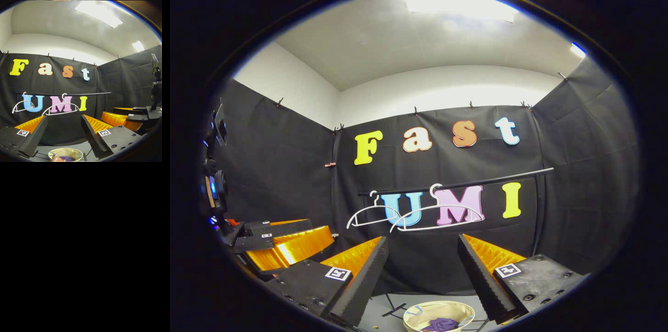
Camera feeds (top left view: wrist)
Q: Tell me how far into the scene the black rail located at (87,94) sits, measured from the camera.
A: 0.588m
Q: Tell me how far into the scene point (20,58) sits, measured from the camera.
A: 0.819m
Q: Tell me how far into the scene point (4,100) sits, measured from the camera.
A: 0.529m
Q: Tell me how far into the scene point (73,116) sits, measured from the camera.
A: 1.037m
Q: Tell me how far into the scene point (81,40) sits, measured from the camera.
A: 2.200m
